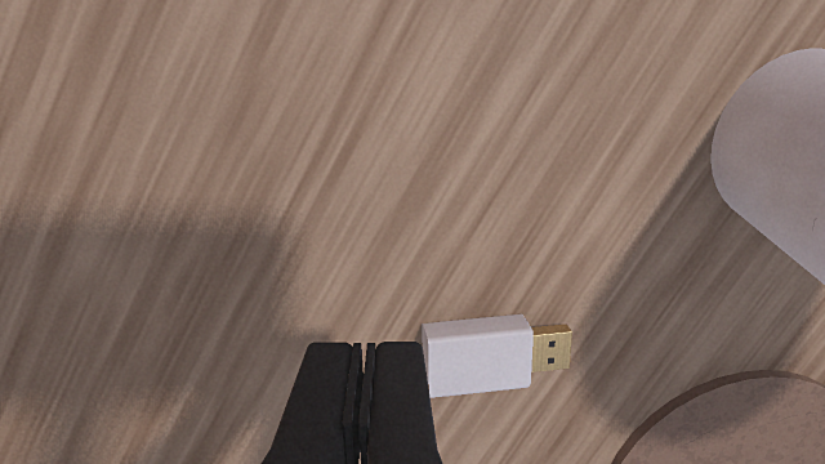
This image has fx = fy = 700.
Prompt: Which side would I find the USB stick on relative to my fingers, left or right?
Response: right

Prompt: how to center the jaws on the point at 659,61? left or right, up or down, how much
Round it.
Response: 7 centimeters right, 4 centimeters up

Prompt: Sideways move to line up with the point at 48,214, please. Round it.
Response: 8 centimeters left

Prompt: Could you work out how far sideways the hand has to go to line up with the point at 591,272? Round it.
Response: 6 centimeters right

